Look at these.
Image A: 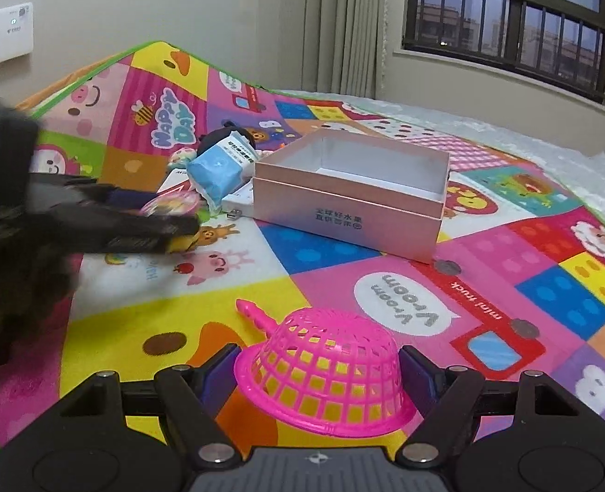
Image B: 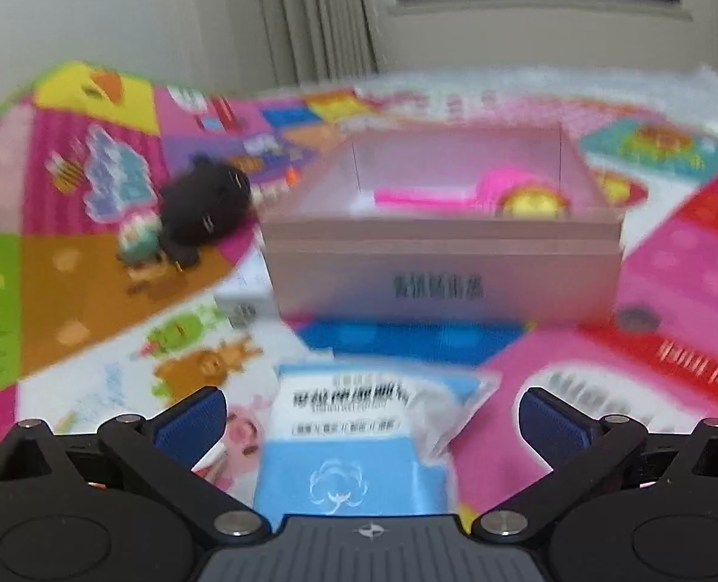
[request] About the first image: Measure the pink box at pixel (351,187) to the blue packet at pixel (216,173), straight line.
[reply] 17.9 centimetres.
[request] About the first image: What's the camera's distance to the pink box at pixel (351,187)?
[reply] 31.6 centimetres.
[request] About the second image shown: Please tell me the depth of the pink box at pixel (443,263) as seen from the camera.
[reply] 22.8 centimetres.
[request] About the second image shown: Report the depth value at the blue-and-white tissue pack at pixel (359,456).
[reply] 13.2 centimetres.
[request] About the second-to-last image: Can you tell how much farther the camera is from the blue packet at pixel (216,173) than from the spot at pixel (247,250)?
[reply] 7.6 centimetres.
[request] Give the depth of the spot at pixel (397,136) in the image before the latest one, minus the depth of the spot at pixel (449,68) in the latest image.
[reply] -109.6 centimetres.
